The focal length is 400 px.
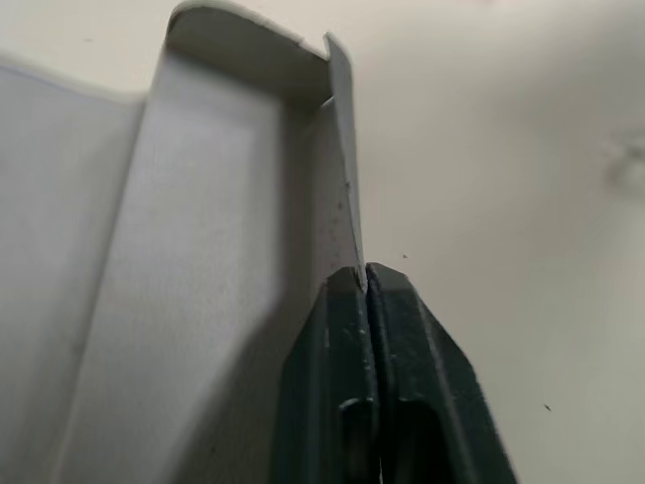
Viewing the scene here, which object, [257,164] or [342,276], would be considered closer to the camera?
[342,276]

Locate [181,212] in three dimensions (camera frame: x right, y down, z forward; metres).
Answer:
(-0.040, -0.009, 0.112)

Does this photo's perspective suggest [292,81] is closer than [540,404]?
No

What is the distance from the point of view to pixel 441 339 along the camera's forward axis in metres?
0.068

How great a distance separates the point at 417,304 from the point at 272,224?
58mm

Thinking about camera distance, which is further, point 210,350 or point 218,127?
point 218,127

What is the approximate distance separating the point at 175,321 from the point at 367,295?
0.155ft

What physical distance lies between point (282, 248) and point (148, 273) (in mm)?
36

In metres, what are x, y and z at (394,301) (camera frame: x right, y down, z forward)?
(0.013, 0.011, 0.073)

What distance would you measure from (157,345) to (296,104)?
9.6 cm

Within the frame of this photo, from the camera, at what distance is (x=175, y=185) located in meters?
0.116

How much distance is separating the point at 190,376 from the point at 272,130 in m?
0.086

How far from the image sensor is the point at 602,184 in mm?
143

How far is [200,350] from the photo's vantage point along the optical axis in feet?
0.304

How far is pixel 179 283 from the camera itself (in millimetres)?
101

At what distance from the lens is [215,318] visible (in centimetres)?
9.8

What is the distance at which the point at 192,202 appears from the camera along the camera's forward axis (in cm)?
11.6

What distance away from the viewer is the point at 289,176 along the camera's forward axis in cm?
13.1

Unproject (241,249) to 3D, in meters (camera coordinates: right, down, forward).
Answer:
(-0.023, 0.002, 0.112)

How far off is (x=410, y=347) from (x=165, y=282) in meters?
0.064

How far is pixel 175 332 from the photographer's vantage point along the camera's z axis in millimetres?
93
